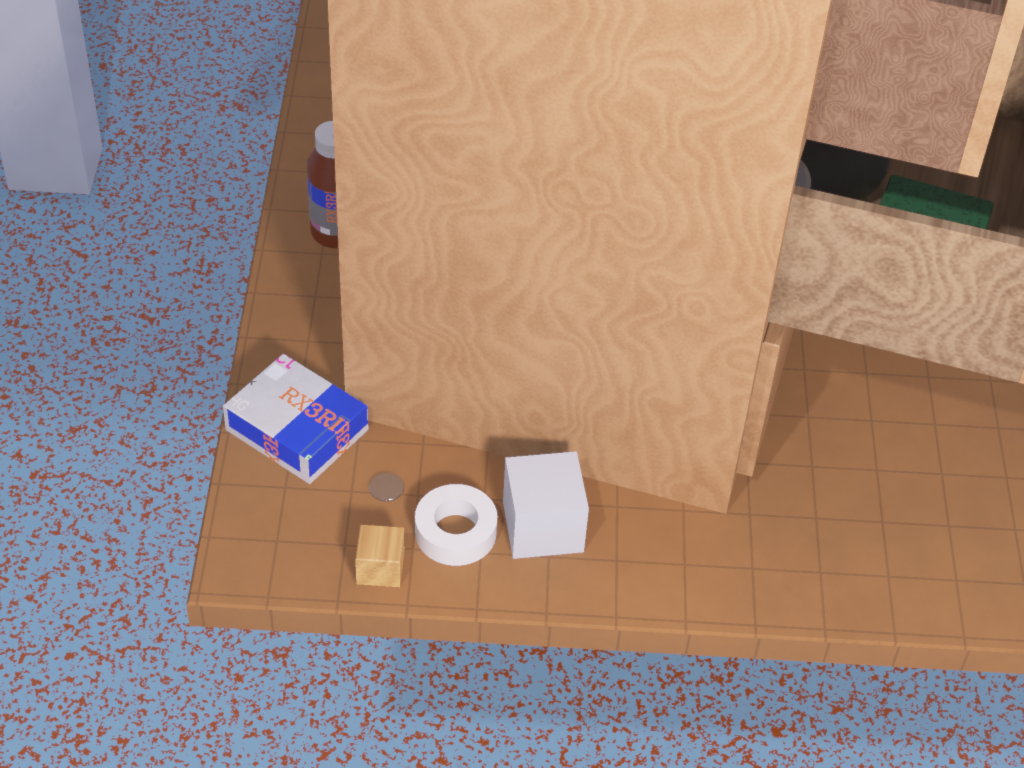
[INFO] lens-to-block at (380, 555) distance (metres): 1.32
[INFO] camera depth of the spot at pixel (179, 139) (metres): 2.89
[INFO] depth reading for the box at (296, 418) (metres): 1.40
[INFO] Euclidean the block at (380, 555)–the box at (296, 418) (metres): 0.14
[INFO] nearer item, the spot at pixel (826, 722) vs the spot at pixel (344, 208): spot at pixel (344, 208)
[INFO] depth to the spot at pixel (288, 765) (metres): 2.19
